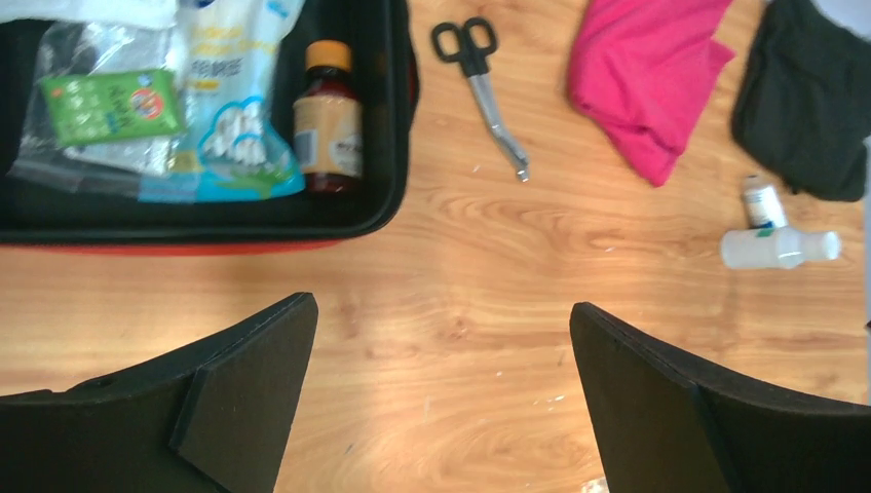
<question>How wide does the hand have to open to take the white bottle located at x=757, y=249 (millimeters)? Number only.</question>
<answer>42</answer>
<question>please estimate depth for the white bottle located at x=757, y=249
Report lengths in millimeters. Number only.</question>
<answer>474</answer>
